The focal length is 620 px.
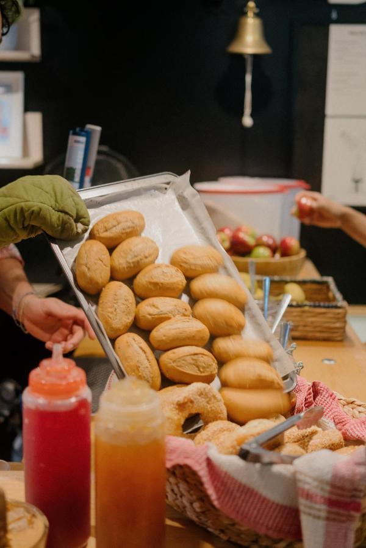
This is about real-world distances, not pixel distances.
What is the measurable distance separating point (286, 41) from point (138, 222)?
2.91 meters

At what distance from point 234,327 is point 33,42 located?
9.90ft

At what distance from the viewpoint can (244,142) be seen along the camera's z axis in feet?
12.4

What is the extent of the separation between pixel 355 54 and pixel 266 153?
30.3 inches

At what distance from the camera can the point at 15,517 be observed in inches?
27.1

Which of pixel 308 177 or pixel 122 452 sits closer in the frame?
pixel 122 452

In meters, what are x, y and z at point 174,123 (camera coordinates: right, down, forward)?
(-0.05, -0.92, 3.76)

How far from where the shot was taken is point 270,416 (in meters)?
0.97

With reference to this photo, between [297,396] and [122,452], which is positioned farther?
[297,396]

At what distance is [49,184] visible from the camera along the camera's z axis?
1.04 metres

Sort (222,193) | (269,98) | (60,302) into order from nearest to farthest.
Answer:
(60,302)
(222,193)
(269,98)

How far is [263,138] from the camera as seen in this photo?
12.4ft

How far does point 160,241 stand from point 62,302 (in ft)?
1.63

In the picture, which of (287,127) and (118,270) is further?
(287,127)

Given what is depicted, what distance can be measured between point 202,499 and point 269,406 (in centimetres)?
23

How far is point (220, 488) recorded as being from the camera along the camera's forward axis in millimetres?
748

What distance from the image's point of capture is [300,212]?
8.53 feet

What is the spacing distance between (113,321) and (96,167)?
2.62 m

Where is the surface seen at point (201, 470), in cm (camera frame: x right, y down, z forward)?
(2, 24, 76)

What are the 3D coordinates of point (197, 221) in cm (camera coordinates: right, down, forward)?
(3, -10, 122)

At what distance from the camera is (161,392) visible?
0.95 metres

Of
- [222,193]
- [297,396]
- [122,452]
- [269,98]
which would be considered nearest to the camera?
[122,452]

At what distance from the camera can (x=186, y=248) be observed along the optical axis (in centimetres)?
114
